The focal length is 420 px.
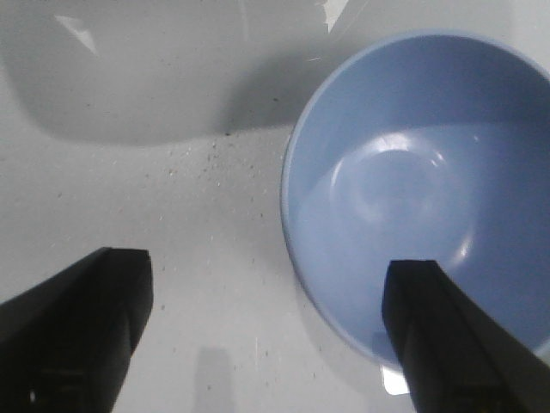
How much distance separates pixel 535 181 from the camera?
0.649ft

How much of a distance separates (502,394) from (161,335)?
17.5 cm

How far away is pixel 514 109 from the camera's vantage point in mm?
195

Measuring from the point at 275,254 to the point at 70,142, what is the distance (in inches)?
4.72

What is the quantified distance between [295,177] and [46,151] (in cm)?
13.0

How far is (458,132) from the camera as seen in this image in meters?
0.219

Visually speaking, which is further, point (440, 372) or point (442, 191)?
point (442, 191)

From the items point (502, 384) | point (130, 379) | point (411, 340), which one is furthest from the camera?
point (130, 379)

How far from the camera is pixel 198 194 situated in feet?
0.721

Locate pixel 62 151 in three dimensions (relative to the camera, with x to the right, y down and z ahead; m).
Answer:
(-0.108, -0.018, 0.216)

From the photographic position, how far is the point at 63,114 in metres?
0.218

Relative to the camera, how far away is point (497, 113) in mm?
201

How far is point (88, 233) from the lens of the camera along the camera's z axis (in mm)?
213

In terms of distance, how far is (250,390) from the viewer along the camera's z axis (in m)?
0.212

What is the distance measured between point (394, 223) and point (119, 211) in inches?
5.68

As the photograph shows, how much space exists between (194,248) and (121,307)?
130 millimetres

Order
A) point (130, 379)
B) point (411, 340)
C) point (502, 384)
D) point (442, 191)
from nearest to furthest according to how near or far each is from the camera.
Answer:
point (502, 384), point (411, 340), point (130, 379), point (442, 191)

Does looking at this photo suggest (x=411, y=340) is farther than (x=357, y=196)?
No

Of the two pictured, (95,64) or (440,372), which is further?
(95,64)

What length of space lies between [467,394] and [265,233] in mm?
156

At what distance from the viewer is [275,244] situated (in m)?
0.221

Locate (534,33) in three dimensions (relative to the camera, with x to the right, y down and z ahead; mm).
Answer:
(150, -89, 245)

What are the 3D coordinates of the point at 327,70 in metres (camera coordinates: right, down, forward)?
(0.029, -0.064, 0.232)
